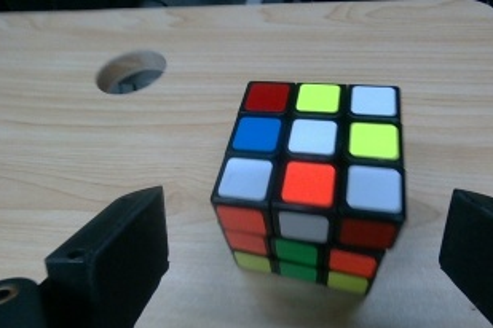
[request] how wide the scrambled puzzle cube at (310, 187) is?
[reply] About 5.4cm
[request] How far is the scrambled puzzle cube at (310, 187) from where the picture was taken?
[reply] About 10.0cm
